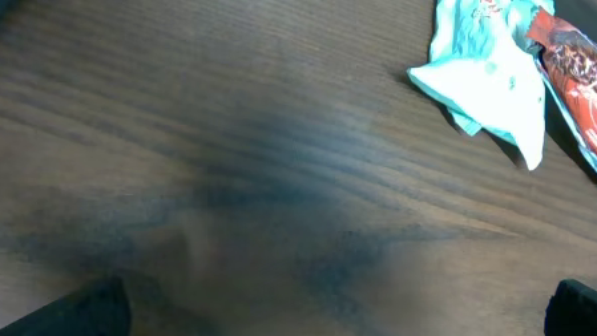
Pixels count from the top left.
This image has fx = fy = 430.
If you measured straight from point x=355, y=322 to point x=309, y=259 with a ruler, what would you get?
3.2 centimetres
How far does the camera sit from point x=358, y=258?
19.0 centimetres
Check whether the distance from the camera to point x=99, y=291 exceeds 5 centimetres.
Yep
